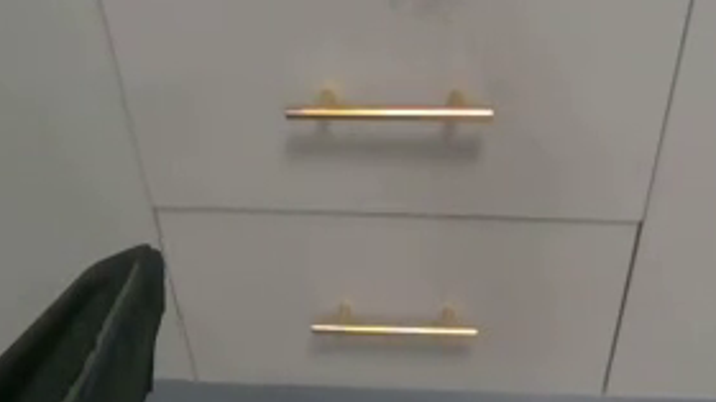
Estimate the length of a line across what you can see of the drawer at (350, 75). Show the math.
Real span ≈ 39.6 cm
Edges: (122, 68), (669, 86)
Span in the image = √((669 − 122)² + (86 − 68)²) = 547 px
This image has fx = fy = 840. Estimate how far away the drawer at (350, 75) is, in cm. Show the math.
Distance = focal length × real span / span in the image = 840 × 39.6 / 547 = 60.8 cm
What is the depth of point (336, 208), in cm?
68.9
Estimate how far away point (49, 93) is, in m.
0.629
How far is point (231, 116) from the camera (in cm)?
63.4
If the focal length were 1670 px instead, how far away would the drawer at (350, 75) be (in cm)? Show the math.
Distance = focal length × real span / span in the image = 1670 × 39.6 / 547 = 120.9 cm
